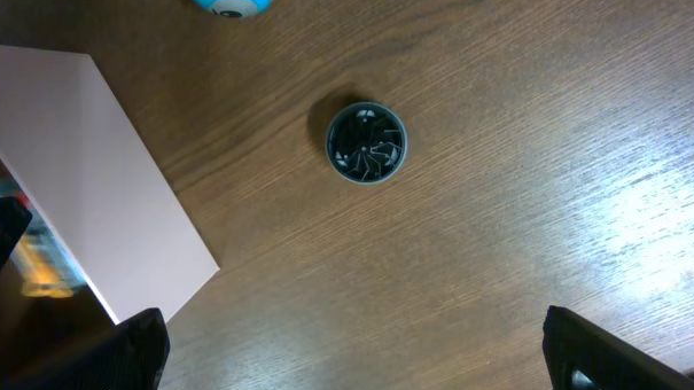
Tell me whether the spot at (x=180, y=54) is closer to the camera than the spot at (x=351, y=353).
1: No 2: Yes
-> 2
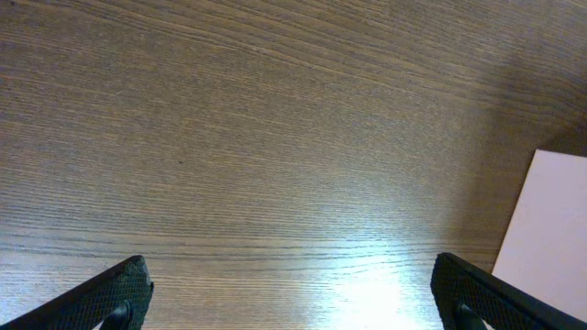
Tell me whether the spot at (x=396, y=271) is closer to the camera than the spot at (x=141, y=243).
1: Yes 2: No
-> 2
